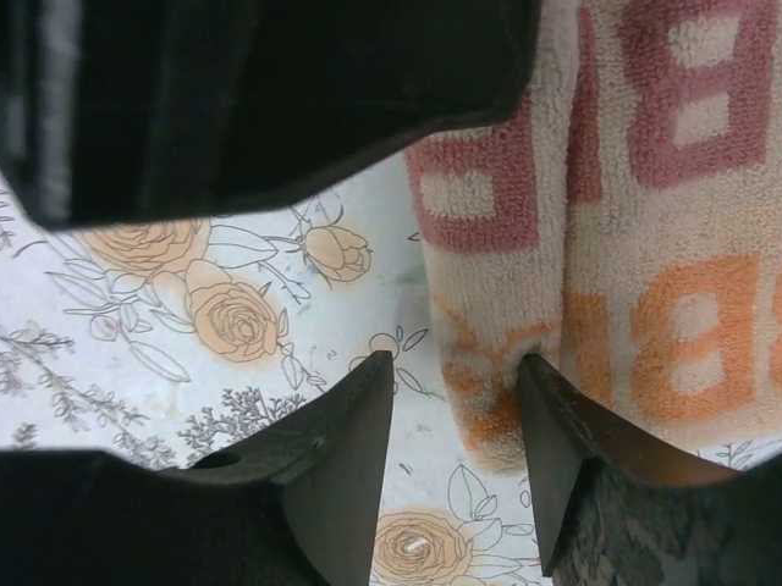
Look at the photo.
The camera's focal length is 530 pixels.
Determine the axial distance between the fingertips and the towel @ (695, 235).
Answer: Roughly 0.9cm.
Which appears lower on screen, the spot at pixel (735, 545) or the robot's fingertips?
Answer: The spot at pixel (735, 545).
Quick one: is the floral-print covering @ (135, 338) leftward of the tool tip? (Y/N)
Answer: Y
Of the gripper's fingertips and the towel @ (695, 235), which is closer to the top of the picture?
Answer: The towel @ (695, 235).
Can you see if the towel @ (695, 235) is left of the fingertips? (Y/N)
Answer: N
